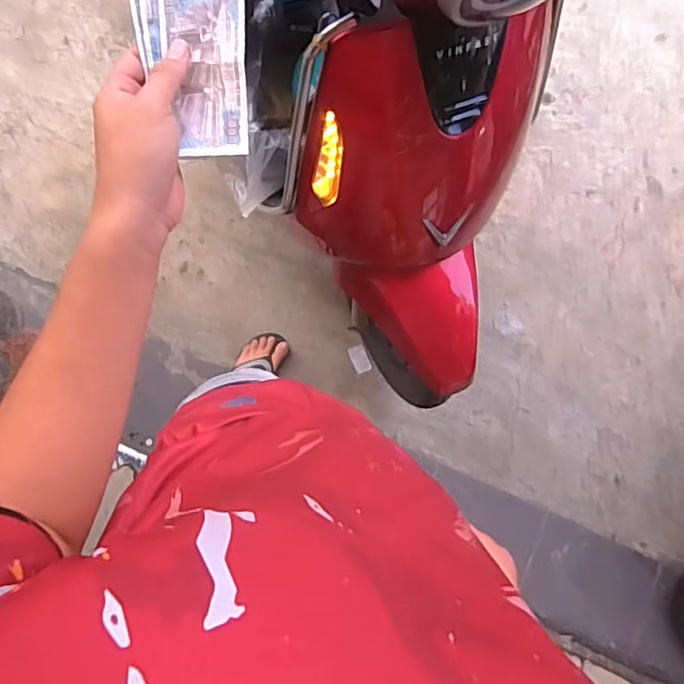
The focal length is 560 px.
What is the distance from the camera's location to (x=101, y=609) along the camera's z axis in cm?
19.2

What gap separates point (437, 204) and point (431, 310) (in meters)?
0.209

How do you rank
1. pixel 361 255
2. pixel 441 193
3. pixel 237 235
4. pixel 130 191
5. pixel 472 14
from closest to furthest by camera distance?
1. pixel 130 191
2. pixel 472 14
3. pixel 441 193
4. pixel 361 255
5. pixel 237 235

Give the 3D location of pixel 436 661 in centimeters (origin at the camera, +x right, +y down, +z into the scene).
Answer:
(3.5, 12.3, 24.7)

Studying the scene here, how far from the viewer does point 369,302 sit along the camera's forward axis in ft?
3.572

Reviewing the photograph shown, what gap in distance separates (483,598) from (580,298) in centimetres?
137.0

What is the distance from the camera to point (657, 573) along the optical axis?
1.547m

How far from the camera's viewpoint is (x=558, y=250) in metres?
1.580

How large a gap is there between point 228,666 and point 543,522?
4.864 feet

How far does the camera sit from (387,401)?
5.042 ft

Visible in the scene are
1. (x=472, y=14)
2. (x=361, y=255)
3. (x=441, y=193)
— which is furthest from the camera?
(x=361, y=255)

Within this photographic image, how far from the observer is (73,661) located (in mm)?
175

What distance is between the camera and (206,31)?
0.386 metres

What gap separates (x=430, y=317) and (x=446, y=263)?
4.26 inches

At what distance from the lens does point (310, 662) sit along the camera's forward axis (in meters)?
0.206

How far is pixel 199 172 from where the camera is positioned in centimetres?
144.0

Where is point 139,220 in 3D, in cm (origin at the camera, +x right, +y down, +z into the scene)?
(-13.9, -8.5, 36.2)

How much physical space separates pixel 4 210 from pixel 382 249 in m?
1.057

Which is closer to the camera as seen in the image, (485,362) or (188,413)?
(188,413)

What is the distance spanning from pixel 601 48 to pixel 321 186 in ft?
4.057

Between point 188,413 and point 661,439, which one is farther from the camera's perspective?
point 661,439

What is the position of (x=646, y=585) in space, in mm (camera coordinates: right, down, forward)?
(708, 561, 1546)

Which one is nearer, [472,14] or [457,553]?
[457,553]
